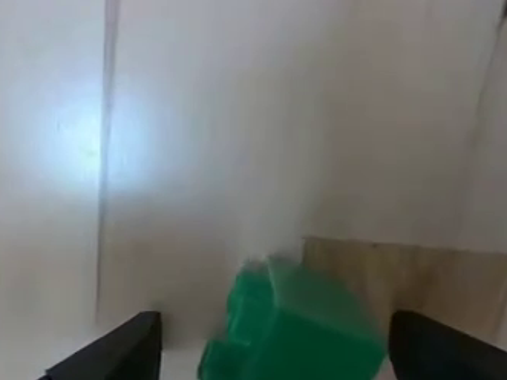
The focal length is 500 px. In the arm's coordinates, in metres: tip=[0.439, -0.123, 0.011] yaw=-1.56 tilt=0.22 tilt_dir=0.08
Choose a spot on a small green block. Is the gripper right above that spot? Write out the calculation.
Small green block: at (285, 376)
Going straight down, the gripper lands at: (275, 336)
Offset right in the picture ≈ 0.000 m
Offset up in the picture ≈ 0.000 m
Picture right, in the arm's axes = (cos(yaw), sin(yaw)) = (cos(-1.56), sin(-1.56)) = (0.011, -1.000)
Picture up, in the arm's axes = (-sin(yaw), cos(yaw)) = (1.000, 0.011)
Move = offset right · picture right + offset up · picture up = 0.000 · (0.011, -1.000) + 0.000 · (1.000, 0.011) = (0.000, 0.000) m
New position = tip + move = (0.439, -0.123) + (0.000, 0.000) = (0.439, -0.123) m
Length of the move = √(0.000² + 0.000²) = 0.000 m
Lined up (within 0.02 m)? 0.000 < 0.02, so yes
